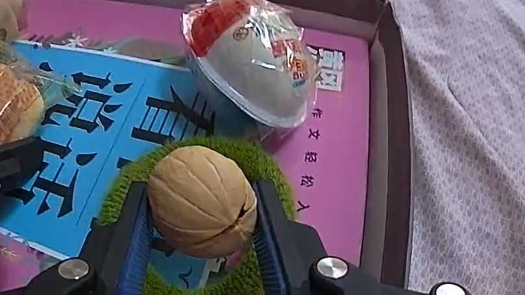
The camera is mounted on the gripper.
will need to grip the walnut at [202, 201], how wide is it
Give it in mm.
roughly 30 mm

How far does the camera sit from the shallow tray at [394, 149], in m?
roughly 0.157 m

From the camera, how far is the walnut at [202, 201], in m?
roughly 0.105 m

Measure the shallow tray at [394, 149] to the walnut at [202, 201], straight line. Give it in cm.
roughly 9.8 cm

